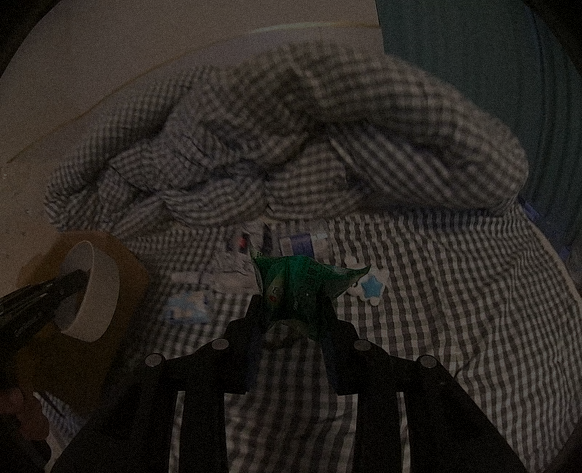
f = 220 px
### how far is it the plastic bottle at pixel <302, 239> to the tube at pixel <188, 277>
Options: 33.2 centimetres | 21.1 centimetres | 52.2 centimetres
21.1 centimetres

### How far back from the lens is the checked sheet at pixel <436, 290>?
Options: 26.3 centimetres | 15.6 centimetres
26.3 centimetres

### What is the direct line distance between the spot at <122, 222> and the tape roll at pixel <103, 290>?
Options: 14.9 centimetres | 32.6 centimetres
32.6 centimetres

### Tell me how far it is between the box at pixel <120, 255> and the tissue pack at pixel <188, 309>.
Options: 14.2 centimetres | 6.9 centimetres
14.2 centimetres

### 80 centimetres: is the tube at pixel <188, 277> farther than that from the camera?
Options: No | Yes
No

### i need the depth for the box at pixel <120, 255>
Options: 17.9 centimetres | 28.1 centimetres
28.1 centimetres

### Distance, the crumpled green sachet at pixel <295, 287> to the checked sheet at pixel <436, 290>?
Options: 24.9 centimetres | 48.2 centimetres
24.9 centimetres

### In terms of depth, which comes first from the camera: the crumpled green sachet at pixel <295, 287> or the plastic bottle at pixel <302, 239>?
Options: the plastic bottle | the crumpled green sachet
the crumpled green sachet

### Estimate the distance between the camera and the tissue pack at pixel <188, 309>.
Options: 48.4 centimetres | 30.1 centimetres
30.1 centimetres

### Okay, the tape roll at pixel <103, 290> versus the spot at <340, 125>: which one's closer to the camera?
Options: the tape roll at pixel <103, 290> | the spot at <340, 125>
the tape roll at pixel <103, 290>

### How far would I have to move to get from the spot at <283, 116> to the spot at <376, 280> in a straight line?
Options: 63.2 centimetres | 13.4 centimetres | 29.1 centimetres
29.1 centimetres

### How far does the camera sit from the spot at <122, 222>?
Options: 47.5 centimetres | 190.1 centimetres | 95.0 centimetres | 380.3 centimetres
47.5 centimetres

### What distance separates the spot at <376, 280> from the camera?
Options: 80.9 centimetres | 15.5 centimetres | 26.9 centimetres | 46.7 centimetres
26.9 centimetres

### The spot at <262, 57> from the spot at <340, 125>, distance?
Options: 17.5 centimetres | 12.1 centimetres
17.5 centimetres

